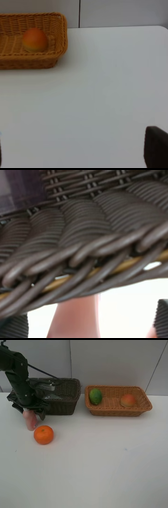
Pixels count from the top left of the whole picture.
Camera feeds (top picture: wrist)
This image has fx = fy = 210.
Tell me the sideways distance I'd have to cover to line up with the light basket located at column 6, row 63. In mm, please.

145 left

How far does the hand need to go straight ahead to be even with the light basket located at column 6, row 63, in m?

0.396

